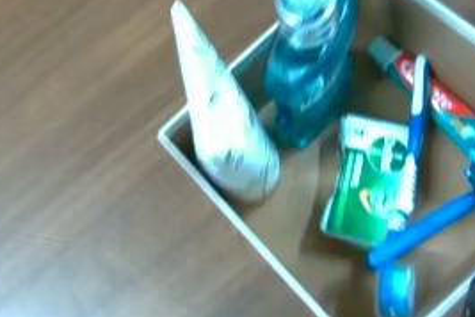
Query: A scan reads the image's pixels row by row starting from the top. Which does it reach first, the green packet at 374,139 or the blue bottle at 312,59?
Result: The blue bottle.
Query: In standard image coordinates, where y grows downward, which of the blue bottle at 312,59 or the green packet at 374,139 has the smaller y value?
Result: The blue bottle.
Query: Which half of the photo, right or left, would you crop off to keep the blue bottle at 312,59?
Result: Left.
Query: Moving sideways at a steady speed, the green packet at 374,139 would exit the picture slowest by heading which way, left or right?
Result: Left.
